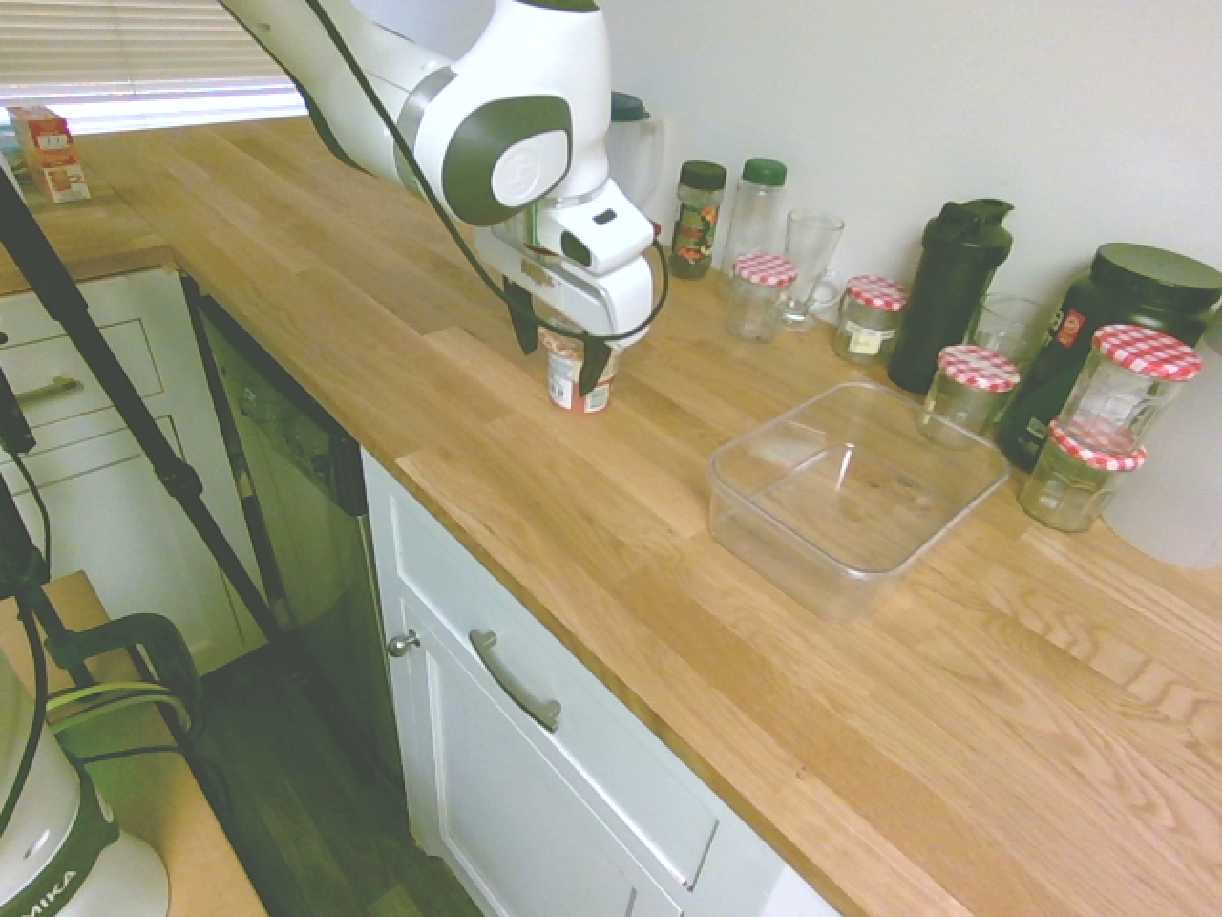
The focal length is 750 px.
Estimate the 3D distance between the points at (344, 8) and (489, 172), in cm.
14.0
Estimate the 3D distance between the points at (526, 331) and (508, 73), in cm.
30.6
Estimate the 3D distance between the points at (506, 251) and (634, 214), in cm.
14.2
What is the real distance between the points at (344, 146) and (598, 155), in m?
0.185
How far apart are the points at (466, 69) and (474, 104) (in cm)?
3.4
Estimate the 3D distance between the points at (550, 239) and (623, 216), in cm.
6.1
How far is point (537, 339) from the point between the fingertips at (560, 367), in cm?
4.2
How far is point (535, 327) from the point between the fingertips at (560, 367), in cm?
4.8
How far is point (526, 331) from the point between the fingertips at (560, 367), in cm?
5.0
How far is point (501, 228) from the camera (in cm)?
67.6
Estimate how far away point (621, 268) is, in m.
0.601
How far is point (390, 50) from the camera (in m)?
0.503
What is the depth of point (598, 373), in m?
0.730
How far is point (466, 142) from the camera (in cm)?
46.5
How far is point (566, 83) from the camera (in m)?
0.507
